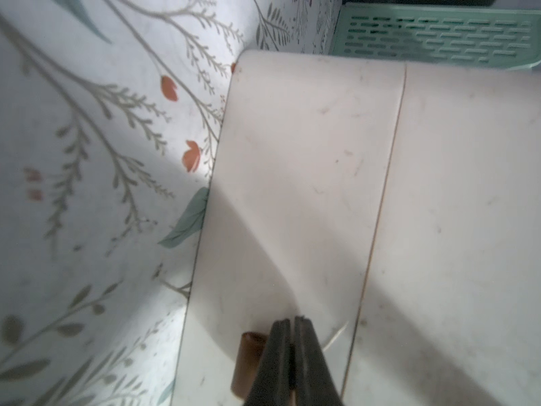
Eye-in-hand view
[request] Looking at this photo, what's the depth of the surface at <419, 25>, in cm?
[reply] It's 31.2 cm away.
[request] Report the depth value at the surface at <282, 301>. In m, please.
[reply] It's 0.097 m away.
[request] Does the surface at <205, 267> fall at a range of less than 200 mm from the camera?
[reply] yep
